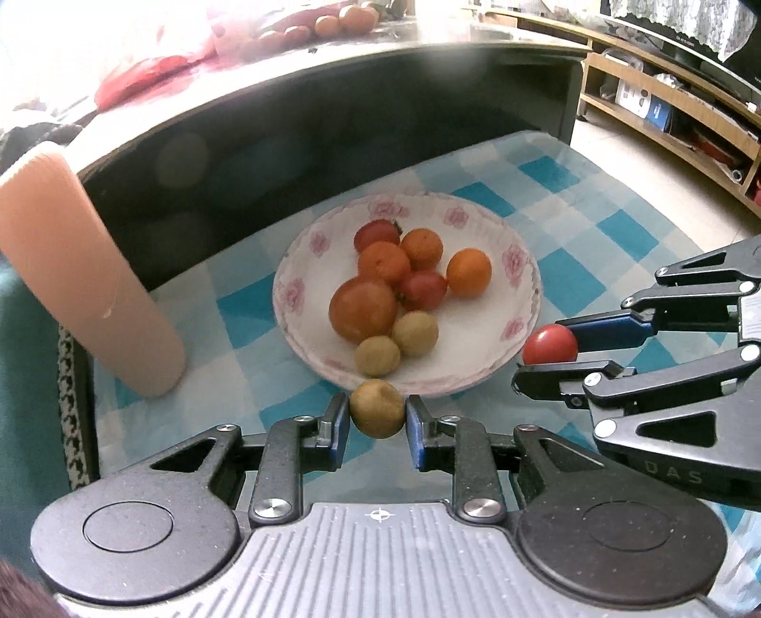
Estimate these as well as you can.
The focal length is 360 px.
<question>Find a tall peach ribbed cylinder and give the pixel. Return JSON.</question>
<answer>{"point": [90, 281]}</answer>
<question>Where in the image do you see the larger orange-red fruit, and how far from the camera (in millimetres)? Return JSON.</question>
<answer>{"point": [363, 310], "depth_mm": 200}</answer>
